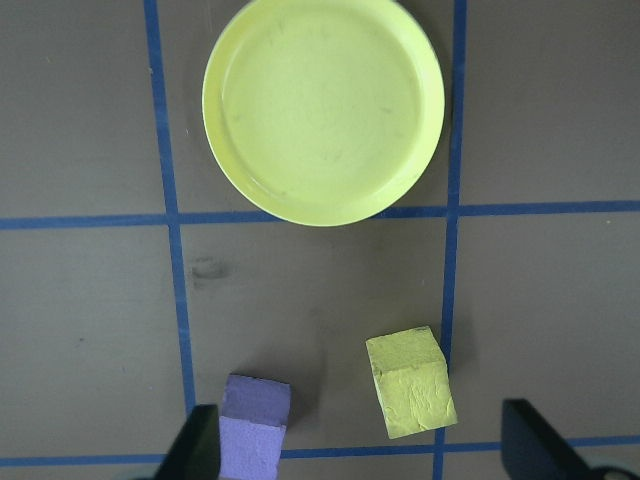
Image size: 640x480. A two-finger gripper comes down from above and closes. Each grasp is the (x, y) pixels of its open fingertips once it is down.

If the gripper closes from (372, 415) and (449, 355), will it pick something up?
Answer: Yes

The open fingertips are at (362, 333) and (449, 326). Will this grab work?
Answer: No

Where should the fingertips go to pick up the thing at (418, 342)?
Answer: [[365, 390], [453, 369]]

